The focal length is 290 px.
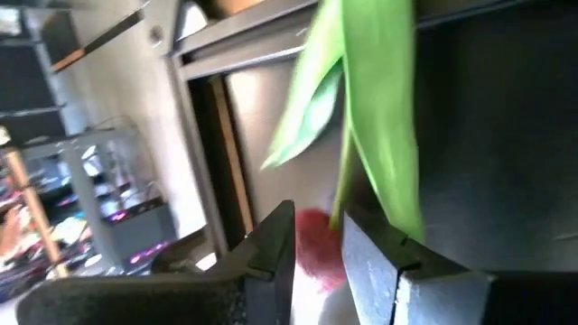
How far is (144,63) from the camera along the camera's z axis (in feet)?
7.00

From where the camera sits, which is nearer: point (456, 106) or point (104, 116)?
point (456, 106)

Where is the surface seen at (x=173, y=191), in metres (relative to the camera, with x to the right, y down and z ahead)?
(-1.012, 0.243, 2.458)

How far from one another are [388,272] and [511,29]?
0.07 metres

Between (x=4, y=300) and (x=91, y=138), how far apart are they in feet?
4.51

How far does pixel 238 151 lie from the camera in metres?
0.18

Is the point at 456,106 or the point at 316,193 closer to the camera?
the point at 456,106

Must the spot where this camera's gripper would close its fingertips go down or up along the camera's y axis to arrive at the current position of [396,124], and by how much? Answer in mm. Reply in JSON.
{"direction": "up", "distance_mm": 29}

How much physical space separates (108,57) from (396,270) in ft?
10.13

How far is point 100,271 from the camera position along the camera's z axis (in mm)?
2560

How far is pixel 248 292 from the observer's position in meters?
0.04

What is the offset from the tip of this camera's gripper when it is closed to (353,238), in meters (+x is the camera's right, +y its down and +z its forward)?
(0.007, 0.004, -0.022)

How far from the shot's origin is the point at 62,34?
3.11 metres

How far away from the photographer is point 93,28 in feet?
8.34

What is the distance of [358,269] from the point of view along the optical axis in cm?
8.3

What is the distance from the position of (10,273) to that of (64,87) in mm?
2346

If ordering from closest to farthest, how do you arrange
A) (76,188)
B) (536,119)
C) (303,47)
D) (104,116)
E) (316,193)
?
(536,119) < (303,47) < (316,193) < (76,188) < (104,116)

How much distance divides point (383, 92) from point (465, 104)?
3.0 cm

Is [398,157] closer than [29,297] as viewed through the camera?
No

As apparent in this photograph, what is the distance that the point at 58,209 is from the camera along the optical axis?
242.4cm

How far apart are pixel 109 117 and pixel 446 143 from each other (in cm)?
348.4

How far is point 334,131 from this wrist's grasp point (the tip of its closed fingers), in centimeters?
3.6

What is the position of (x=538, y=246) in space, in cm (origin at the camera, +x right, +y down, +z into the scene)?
(7.4, 2.5, 8.8)

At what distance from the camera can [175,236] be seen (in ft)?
8.91

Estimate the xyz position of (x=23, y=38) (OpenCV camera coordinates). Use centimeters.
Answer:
(-312.7, -143.9, 336.3)

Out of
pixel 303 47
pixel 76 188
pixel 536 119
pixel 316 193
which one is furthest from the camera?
pixel 76 188

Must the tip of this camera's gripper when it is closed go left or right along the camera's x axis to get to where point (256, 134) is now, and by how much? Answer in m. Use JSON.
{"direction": "left", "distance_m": 0.031}
